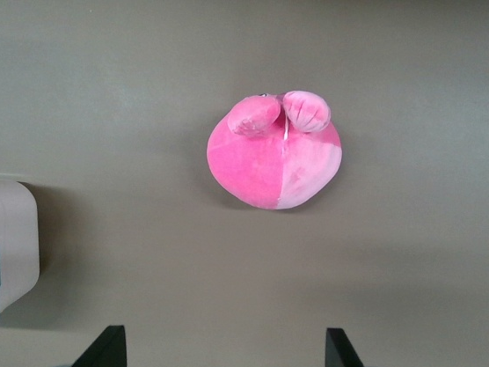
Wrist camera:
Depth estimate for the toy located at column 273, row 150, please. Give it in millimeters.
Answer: Around 400 millimeters.
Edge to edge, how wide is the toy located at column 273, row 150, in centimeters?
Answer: That'd be about 17.5 centimeters.
